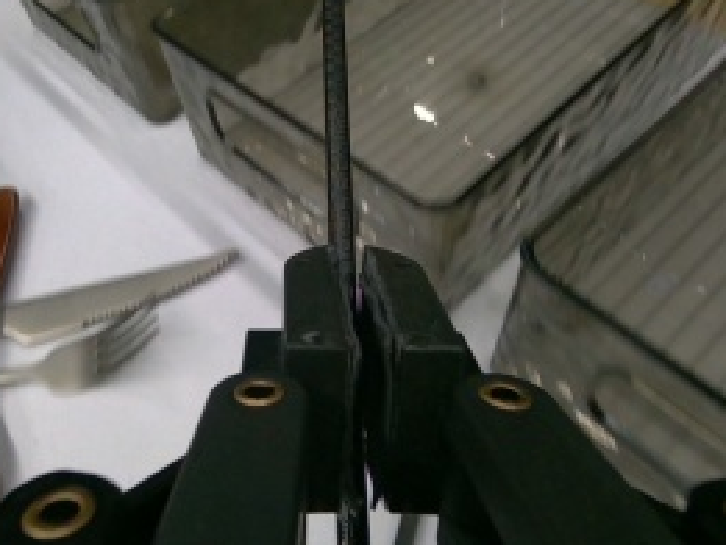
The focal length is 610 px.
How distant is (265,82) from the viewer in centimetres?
30.5

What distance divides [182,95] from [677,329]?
21.8 centimetres

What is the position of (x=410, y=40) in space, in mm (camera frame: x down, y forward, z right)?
(-129, 335, 25)

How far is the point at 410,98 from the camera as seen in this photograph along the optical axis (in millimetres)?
310

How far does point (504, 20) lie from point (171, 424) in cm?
27.4

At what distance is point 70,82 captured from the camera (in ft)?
1.093

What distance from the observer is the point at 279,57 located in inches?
11.89

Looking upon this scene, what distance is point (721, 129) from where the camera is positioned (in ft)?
0.942

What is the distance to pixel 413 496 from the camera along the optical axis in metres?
0.078

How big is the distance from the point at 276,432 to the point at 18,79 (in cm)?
36.6

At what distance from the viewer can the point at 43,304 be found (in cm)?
24.7

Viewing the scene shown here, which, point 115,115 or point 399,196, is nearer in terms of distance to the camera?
point 399,196

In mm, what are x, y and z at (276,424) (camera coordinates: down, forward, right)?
(16, 63, -9)

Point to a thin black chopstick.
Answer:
(335, 84)

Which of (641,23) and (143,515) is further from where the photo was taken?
(641,23)

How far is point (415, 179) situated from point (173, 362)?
0.440 ft

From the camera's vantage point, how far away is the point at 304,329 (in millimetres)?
77
